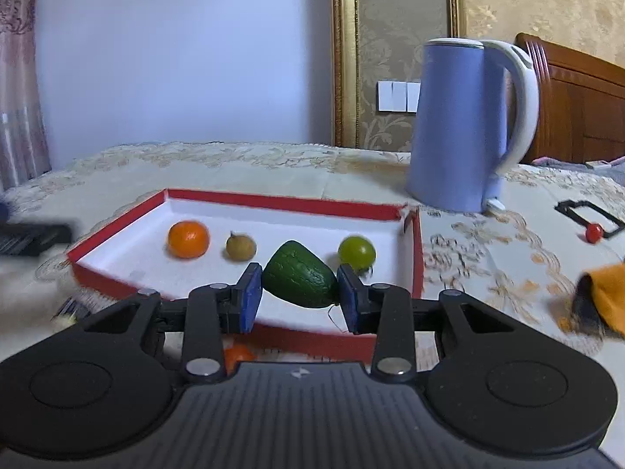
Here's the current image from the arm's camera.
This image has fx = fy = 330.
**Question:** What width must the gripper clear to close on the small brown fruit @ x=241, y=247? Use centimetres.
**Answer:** 3.0 cm

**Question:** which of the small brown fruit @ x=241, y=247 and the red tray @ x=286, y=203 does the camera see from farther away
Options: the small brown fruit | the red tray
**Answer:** the red tray

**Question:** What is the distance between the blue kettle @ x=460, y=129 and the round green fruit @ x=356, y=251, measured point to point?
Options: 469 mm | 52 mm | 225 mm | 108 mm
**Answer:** 225 mm

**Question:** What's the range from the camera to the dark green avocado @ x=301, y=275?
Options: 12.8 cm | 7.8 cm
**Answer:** 12.8 cm

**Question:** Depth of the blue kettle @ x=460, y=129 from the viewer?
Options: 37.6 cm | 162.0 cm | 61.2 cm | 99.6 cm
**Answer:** 37.6 cm

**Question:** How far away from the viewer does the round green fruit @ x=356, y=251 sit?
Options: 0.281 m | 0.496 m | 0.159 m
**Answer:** 0.281 m

